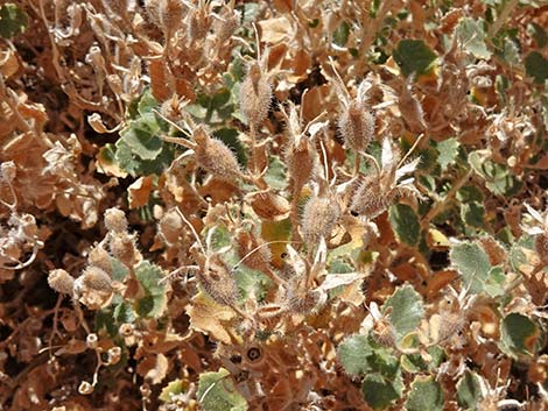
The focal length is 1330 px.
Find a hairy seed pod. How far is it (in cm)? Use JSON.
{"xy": [255, 96], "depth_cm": 37.3}
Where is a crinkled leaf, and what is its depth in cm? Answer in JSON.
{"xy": [405, 310], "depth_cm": 40.1}
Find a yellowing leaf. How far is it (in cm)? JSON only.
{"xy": [211, 318], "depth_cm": 37.9}
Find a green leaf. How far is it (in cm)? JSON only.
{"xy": [150, 290], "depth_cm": 42.5}
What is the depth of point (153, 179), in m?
0.448
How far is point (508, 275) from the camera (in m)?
0.415
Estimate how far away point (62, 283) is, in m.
0.408
